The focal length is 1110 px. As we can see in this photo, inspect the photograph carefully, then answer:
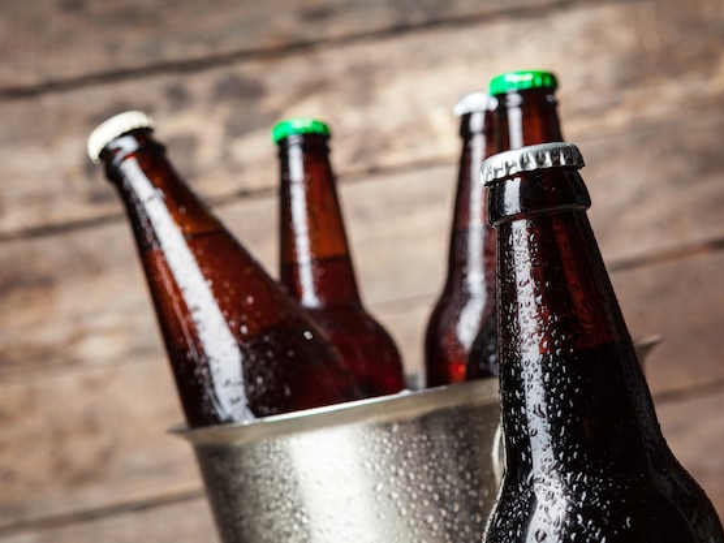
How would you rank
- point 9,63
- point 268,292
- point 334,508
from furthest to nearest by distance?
point 9,63 > point 268,292 > point 334,508

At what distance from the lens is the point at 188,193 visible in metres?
0.69

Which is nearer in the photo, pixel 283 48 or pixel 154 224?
pixel 154 224

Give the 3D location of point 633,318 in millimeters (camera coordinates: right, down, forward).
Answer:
(287, 49, 1177)

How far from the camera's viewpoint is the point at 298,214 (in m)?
0.76

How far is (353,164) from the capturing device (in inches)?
45.9

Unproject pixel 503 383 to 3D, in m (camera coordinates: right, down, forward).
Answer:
(0.06, 0.05, 0.46)

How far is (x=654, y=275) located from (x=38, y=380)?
2.16 feet

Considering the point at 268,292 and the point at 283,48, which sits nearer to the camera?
the point at 268,292

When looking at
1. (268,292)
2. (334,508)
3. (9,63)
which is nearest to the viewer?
(334,508)

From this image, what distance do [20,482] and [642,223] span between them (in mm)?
707

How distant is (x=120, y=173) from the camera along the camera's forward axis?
668 mm

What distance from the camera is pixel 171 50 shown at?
115cm

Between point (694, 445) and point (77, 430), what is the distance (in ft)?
2.15

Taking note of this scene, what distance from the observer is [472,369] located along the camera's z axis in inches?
26.9

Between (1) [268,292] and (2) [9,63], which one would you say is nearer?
(1) [268,292]

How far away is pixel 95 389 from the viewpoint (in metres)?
1.15

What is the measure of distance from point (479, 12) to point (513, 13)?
4 centimetres

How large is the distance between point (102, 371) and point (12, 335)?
3.9 inches

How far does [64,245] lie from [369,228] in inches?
12.5

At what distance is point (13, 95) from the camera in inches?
45.2

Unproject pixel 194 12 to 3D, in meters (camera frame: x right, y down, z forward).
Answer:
(-0.17, -0.27, 1.16)

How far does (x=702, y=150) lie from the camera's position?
3.91 ft
